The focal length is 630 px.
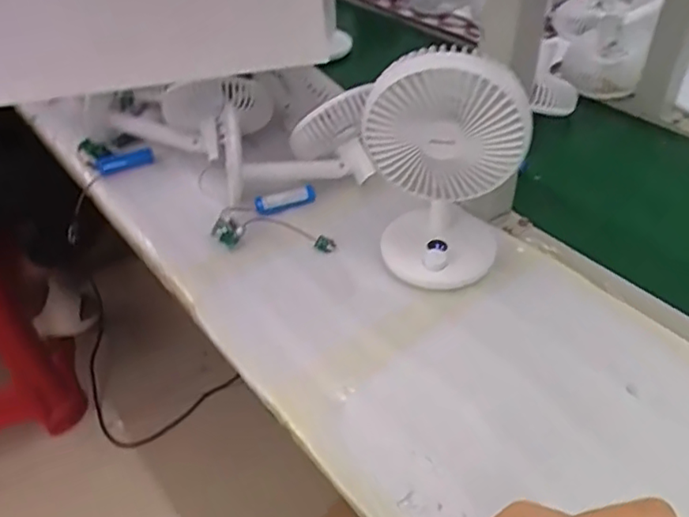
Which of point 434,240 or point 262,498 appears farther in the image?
point 262,498

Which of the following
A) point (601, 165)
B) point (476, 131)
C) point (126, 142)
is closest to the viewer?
point (476, 131)

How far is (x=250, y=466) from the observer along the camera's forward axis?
154.9 cm

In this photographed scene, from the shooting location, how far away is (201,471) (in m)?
1.527

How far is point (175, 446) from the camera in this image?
1476mm

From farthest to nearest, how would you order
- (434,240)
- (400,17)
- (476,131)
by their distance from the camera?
1. (400,17)
2. (434,240)
3. (476,131)

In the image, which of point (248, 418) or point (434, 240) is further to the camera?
point (248, 418)

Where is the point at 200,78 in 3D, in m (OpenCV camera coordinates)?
(-0.151, -0.188, 0.654)

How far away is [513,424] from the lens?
0.536 metres

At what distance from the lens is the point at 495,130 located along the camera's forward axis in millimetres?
482

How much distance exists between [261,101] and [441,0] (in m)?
0.495

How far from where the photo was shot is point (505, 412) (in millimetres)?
537

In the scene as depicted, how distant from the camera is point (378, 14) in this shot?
109.8 centimetres

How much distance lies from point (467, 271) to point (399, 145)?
153mm

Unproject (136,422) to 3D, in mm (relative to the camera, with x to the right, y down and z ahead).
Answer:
(-498, 392, 1498)

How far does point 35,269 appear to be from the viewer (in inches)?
54.84

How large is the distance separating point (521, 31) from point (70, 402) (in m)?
1.412

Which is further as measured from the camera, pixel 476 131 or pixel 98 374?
pixel 98 374

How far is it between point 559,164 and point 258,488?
1109 millimetres

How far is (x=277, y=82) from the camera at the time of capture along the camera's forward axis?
0.717 m

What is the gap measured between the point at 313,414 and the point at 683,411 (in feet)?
1.021

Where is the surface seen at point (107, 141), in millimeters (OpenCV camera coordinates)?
(-326, -161, 858)

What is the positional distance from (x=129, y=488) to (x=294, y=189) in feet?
3.782
